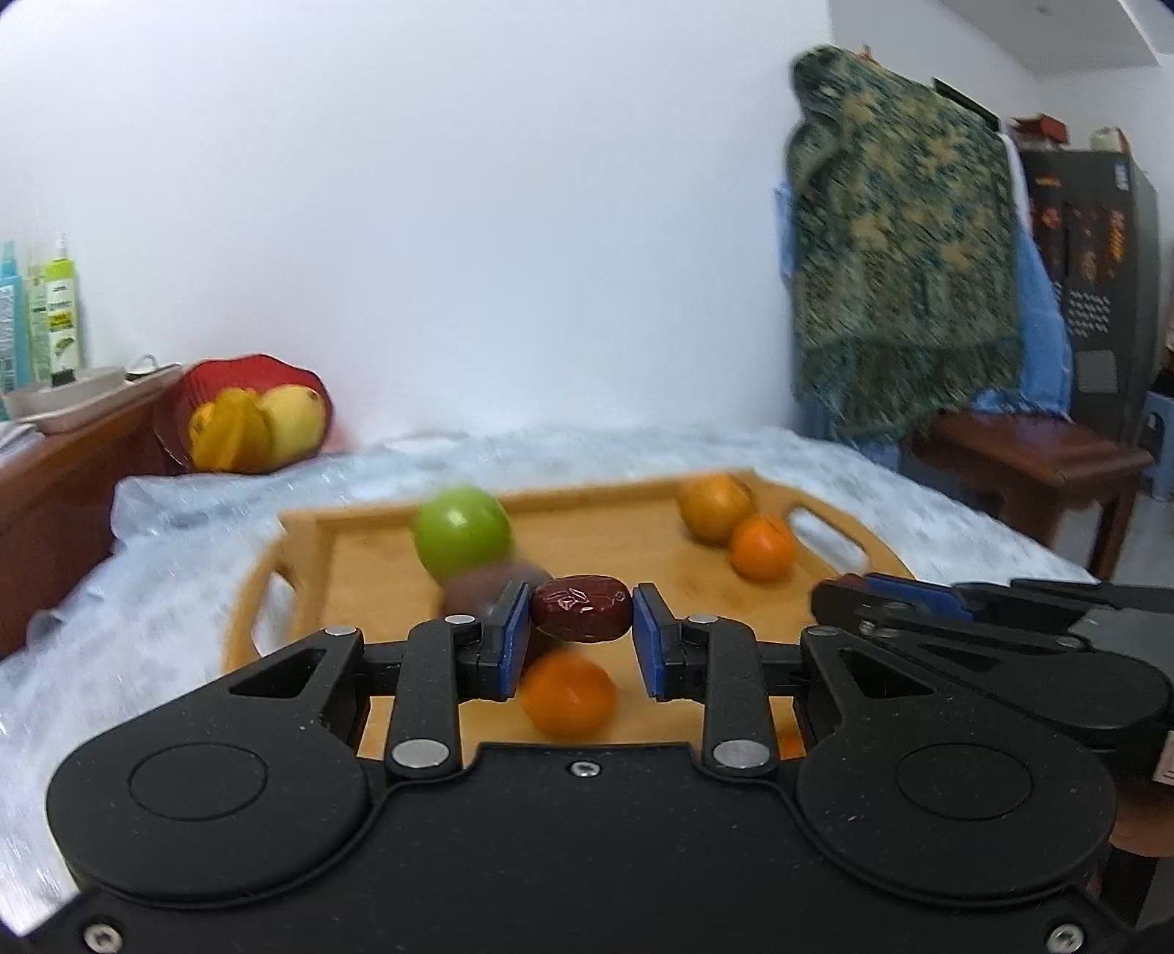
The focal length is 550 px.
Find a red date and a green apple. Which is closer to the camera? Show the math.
Red date: pixel (569, 607), depth ≈ 14.3 cm
Green apple: pixel (462, 531), depth ≈ 30.0 cm
Compare the depths: 14.3 < 30.0
Closer to the camera: red date
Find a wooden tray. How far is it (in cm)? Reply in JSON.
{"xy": [352, 568], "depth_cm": 32.9}
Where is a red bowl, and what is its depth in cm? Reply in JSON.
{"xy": [258, 372], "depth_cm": 59.9}
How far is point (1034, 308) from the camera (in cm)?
84.2
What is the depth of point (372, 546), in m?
0.356
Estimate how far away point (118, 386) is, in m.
0.437
